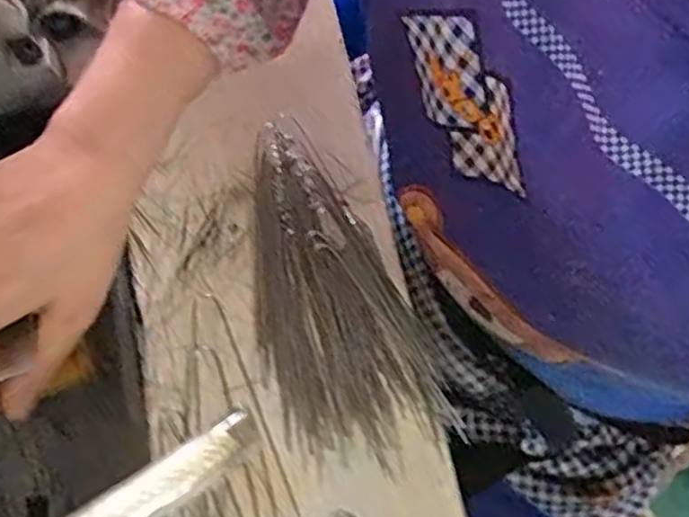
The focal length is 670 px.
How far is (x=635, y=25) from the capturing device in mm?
183

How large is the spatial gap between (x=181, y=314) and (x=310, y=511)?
13.3 centimetres

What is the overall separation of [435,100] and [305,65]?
189 millimetres

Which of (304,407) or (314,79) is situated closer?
(304,407)

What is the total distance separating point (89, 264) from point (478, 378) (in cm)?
23.0

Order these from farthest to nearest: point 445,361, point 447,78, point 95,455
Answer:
point 445,361, point 95,455, point 447,78

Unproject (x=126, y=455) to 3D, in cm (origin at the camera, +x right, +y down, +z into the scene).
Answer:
(-12.0, 10.8, 37.3)

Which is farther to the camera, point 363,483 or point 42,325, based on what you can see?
point 363,483

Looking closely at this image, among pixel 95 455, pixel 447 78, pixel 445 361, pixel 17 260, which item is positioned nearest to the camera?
pixel 447 78

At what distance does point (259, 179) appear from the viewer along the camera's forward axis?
420 mm

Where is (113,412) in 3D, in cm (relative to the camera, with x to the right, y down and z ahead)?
(-13.0, 8.6, 38.0)

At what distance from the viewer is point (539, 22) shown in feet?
0.682

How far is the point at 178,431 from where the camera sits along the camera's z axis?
382 millimetres

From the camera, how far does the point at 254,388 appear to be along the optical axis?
15.29 inches

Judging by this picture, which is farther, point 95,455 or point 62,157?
point 95,455

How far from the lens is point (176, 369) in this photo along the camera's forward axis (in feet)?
1.283

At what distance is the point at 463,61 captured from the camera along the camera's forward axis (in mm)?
246

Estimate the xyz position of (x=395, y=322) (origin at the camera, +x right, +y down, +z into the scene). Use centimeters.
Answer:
(3.0, 3.8, 40.0)

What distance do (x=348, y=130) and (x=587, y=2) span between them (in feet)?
0.826

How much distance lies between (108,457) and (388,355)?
0.165 m

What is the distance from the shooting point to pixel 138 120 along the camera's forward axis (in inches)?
12.65

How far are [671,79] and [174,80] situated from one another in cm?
23.4

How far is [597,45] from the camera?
0.193 meters
